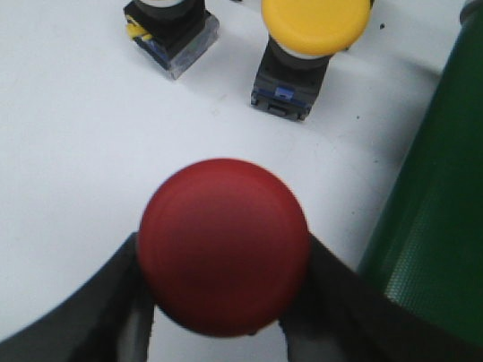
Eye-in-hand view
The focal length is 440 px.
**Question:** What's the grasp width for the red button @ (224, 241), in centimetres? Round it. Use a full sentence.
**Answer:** Width-wise, the red button @ (224, 241) comes in at 4 centimetres.

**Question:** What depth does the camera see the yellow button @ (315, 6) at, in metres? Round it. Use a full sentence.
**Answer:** The yellow button @ (315, 6) lies at roughly 0.15 metres from the camera.

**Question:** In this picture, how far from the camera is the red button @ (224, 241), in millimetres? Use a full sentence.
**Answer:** From where the picture was taken, the red button @ (224, 241) is about 98 millimetres away.

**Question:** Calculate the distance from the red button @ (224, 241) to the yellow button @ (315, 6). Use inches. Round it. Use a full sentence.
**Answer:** In the real scene, the red button @ (224, 241) and the yellow button @ (315, 6) are separated by 4 inches, point to point.

